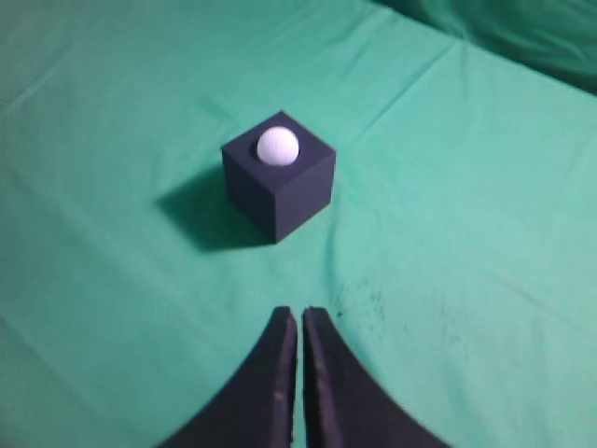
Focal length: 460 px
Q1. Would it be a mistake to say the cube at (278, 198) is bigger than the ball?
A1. no

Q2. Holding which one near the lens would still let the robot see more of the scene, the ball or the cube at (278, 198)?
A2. the ball

